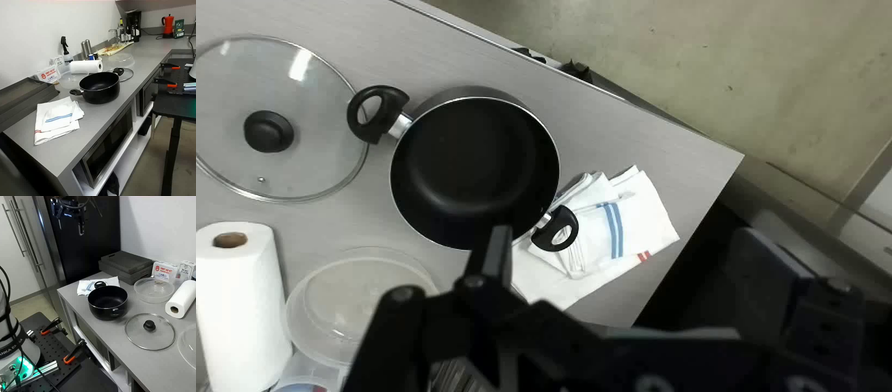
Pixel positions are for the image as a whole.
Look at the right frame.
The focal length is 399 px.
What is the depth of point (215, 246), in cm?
58.9
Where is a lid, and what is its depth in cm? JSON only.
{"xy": [312, 145], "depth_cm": 60.0}
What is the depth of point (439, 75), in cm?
59.4
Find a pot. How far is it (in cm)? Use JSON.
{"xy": [473, 163], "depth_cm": 65.3}
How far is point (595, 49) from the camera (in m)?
1.33
